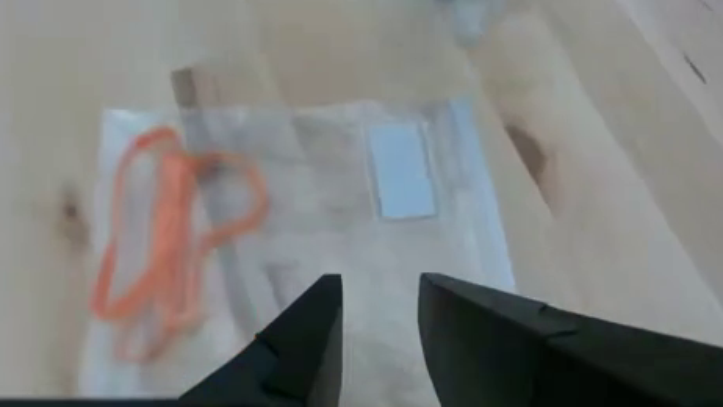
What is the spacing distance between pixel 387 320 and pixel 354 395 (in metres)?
0.03

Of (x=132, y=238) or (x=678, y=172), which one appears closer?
(x=132, y=238)

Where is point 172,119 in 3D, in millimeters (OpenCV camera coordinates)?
(-80, -35, 210)

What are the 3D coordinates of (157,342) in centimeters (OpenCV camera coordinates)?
(-7.2, 4.9, 17.4)

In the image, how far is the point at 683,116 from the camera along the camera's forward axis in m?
0.23

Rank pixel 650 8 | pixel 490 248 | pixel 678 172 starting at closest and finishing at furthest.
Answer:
pixel 490 248 → pixel 678 172 → pixel 650 8

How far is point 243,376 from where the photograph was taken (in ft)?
0.20

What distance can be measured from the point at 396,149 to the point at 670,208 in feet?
0.37

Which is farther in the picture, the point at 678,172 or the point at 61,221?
the point at 678,172

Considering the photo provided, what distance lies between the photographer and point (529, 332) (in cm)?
6.6

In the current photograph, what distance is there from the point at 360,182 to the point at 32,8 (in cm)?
17.7

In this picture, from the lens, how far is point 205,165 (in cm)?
20.3

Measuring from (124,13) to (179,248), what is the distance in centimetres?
12.2

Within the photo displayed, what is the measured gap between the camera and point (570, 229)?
0.20m

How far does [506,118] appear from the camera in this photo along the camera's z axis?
224mm

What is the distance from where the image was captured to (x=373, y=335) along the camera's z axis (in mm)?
181

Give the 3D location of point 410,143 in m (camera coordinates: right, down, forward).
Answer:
(0.020, -0.025, 0.215)

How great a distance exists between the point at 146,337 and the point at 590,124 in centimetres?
20.1

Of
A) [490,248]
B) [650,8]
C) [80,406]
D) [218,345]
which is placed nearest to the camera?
[80,406]

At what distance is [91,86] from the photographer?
0.700 ft

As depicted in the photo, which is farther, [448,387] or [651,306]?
[651,306]

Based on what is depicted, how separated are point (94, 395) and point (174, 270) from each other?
0.161ft

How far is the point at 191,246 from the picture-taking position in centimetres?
18.9
